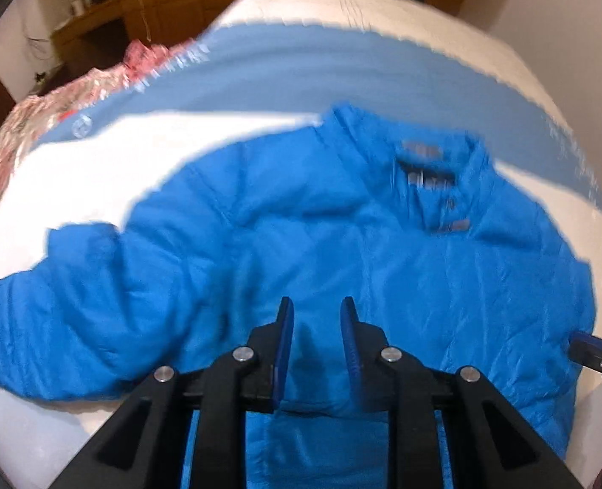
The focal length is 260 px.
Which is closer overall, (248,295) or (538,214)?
(248,295)

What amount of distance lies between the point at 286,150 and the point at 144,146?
0.501ft

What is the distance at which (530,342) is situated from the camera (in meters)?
0.144

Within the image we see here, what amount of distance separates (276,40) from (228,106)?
17.7 centimetres

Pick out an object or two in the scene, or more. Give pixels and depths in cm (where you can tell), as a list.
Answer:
- blue puffer jacket (316, 236): 17.4 cm
- white bed cover (103, 168): 20.7 cm
- blue band (273, 74)
- pink patterned quilt (14, 134)

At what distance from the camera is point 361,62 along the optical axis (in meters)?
0.292

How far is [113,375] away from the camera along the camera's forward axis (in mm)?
112

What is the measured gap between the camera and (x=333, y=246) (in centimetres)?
17.2

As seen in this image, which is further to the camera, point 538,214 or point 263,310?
point 538,214

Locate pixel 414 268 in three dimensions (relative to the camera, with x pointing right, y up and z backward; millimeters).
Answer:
(78, -17, -167)

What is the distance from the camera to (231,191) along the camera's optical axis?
177 millimetres

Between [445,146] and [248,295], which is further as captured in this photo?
[445,146]

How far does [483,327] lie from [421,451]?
151mm

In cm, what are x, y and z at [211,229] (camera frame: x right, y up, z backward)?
(-6.0, 1.0, -16.7)

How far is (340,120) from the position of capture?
8.09 inches

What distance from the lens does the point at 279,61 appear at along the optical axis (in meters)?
0.275

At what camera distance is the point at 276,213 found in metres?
0.177

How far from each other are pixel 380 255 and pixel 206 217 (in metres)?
0.121
